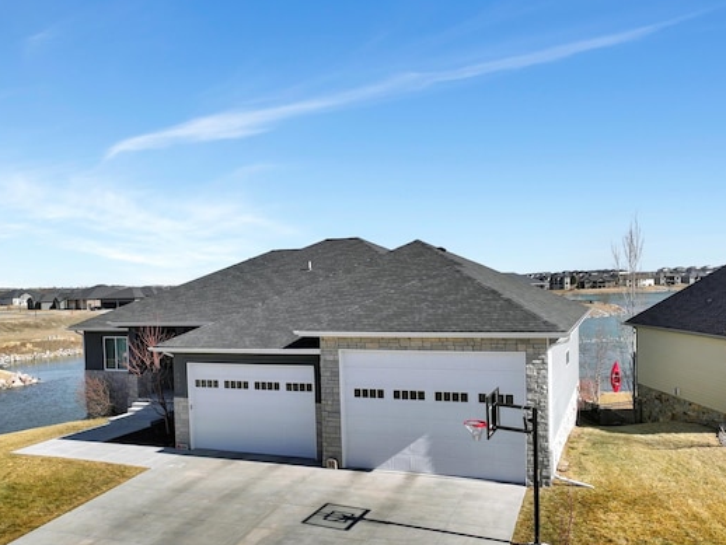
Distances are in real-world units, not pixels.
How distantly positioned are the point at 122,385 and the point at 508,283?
16.0m

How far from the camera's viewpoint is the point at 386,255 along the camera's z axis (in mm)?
20739

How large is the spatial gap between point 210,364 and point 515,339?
8.81 metres

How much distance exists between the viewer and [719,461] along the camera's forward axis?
15744mm

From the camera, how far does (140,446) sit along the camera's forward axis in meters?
17.6

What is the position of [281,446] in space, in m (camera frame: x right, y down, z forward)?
(-2.30, 4.86, 16.30)

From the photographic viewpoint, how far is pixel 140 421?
69.1 feet

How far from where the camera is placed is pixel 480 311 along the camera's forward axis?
1422cm

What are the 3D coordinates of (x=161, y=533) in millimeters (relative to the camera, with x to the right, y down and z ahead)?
(-3955, 5125, 11406)

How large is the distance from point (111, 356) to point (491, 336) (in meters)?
17.6

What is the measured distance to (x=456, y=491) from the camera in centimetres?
1320

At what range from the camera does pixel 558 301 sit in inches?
876

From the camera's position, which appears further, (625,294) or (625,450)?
(625,294)

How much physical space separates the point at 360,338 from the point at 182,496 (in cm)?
554

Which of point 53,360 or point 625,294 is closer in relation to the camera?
point 625,294

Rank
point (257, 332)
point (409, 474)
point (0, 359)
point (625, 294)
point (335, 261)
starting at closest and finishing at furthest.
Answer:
point (409, 474) < point (257, 332) < point (335, 261) < point (625, 294) < point (0, 359)

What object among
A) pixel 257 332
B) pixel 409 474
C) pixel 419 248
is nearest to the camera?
pixel 409 474

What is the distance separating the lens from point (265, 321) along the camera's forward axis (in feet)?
58.9

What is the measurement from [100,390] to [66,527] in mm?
12683

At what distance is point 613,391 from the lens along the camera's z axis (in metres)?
34.8

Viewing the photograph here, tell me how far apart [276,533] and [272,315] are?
26.4ft

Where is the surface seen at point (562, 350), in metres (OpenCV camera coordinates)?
(5.78, 2.28, 17.18)
